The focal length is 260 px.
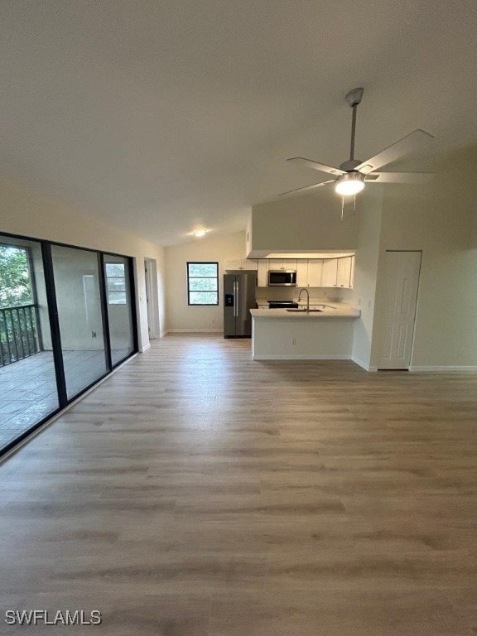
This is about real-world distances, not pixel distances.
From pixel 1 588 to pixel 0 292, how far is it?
2379 millimetres

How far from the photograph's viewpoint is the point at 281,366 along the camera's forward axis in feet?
15.4

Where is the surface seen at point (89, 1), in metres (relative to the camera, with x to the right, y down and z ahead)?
(-0.57, -1.21, 1.00)

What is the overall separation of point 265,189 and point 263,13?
2.67m

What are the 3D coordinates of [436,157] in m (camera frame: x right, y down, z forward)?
(2.74, -2.21, 3.62)

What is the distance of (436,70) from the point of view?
74.2 inches

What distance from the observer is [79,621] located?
121 cm

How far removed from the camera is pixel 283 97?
5.93 ft

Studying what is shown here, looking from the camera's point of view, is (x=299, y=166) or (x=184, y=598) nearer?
(x=184, y=598)

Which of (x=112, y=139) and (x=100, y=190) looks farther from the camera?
(x=100, y=190)

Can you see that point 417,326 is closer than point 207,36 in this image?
No

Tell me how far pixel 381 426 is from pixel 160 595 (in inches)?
95.1

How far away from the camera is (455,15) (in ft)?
4.73

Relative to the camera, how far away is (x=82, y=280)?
3795 mm

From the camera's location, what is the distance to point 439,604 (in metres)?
1.26

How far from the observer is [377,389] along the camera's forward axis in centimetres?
371

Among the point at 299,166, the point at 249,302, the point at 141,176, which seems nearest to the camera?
the point at 141,176

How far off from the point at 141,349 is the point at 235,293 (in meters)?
2.59

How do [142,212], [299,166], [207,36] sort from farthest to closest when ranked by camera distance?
[142,212] > [299,166] > [207,36]

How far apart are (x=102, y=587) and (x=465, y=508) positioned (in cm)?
229

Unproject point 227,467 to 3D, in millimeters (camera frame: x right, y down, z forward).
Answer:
(-92, 1232, 2164)

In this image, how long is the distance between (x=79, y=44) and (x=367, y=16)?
140 centimetres

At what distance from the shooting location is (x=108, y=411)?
308 centimetres
